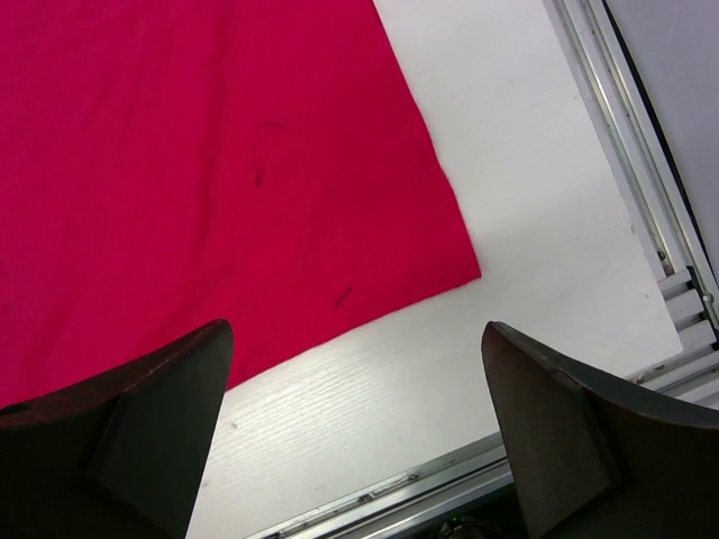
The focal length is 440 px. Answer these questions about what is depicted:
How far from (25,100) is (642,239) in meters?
0.520

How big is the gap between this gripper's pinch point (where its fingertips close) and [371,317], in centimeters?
21.1

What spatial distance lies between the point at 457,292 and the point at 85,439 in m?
0.314

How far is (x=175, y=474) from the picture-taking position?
105mm

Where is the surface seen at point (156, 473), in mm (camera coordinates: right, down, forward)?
(-44, 45, 95)

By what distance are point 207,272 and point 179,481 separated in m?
0.265

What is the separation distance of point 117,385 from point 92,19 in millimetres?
378

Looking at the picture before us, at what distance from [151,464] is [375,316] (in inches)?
10.69

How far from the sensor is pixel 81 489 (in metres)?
0.071

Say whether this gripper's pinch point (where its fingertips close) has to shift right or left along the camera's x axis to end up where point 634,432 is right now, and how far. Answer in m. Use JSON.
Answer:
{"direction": "right", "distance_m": 0.044}

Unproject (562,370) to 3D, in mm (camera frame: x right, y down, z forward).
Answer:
(44, 22, 95)

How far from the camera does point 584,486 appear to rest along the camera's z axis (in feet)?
0.261

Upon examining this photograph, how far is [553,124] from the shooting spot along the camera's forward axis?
0.355 meters

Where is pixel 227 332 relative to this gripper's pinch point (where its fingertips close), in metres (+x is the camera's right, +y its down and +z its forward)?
(-0.040, 0.003, -0.002)

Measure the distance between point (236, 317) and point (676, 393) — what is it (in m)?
0.377

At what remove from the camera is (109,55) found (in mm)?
349

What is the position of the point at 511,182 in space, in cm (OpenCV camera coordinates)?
(12.5, -6.9, 35.6)

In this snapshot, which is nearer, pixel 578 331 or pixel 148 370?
pixel 148 370

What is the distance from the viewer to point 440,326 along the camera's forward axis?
0.360 m

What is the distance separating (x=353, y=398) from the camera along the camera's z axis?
363 millimetres

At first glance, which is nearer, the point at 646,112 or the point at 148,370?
the point at 148,370

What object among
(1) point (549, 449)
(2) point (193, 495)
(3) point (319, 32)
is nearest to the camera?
(1) point (549, 449)

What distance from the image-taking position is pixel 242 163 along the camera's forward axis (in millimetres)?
353

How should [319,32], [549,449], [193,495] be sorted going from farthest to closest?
[319,32], [193,495], [549,449]

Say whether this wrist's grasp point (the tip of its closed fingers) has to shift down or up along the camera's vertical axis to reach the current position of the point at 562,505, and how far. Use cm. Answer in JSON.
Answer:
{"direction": "down", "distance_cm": 3.0}

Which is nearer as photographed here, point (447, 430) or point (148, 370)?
point (148, 370)

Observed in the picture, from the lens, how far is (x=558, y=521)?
9.0cm
